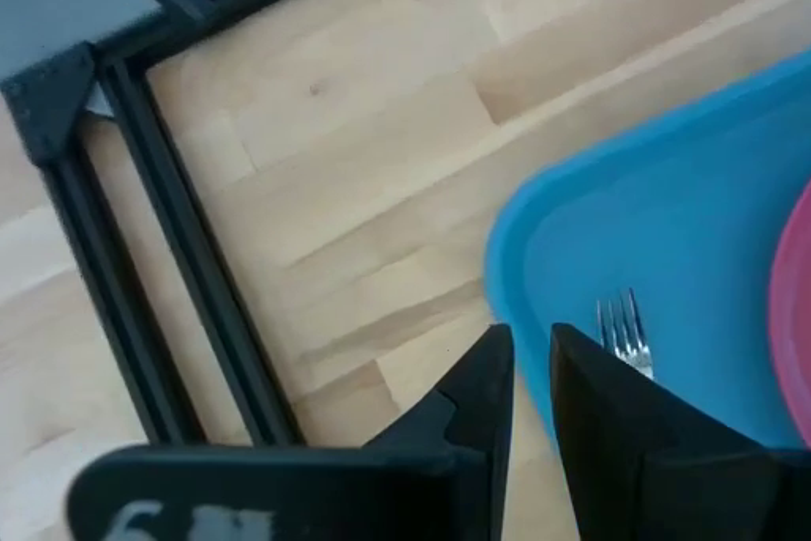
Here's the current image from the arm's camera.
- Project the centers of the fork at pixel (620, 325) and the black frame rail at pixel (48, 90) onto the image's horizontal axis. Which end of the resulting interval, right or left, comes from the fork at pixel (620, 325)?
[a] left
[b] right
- [b]
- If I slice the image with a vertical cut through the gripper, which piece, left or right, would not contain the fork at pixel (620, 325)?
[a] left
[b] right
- [a]
